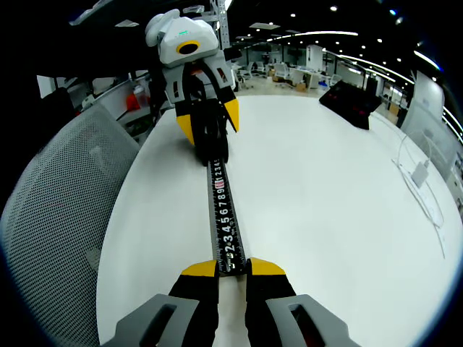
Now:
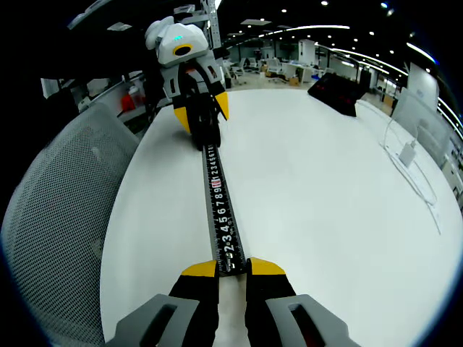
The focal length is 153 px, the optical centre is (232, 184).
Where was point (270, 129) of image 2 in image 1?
[282, 140]
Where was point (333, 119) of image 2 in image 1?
[344, 131]
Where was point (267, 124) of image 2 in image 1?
[278, 135]
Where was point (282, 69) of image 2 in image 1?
[289, 74]
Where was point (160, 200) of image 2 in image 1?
[159, 219]
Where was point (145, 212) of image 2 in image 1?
[143, 231]
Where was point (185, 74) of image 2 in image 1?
[191, 75]
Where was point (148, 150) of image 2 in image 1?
[149, 157]
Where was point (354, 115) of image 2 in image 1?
[366, 128]
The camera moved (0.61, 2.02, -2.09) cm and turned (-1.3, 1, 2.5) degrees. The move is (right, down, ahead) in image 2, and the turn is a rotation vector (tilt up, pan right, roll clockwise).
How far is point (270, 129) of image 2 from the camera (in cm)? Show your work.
Same point in image 1: (282, 140)
Lens distortion: small
Without the rotation = (282, 140) rotated by (1.3, -1, -2.5) degrees = (277, 134)
Parallax in x = 277 - 270 = 7 px, too small to triangulate
Depth: about 27.8 cm
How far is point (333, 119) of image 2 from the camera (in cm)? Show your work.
Same point in image 1: (344, 131)
Lens distortion: too large to triangulate
Depth: about 31.3 cm
